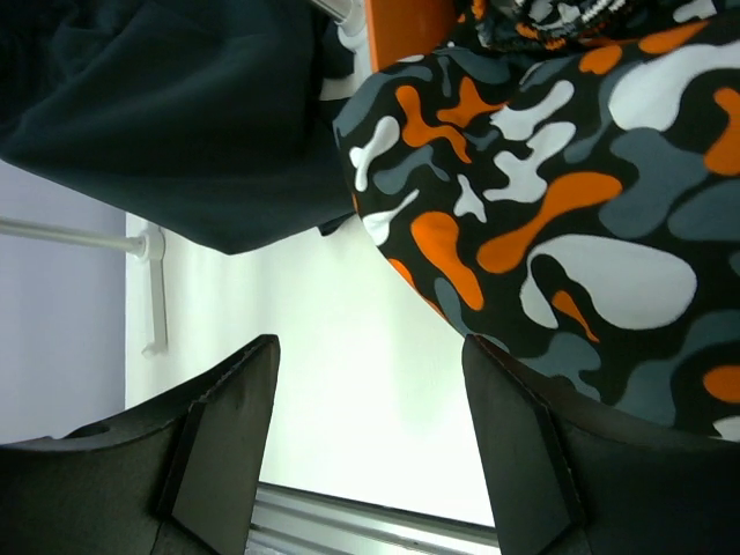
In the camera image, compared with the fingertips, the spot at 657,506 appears lower.
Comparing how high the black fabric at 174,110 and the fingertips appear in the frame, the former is higher.
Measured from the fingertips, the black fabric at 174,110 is 28 centimetres away.
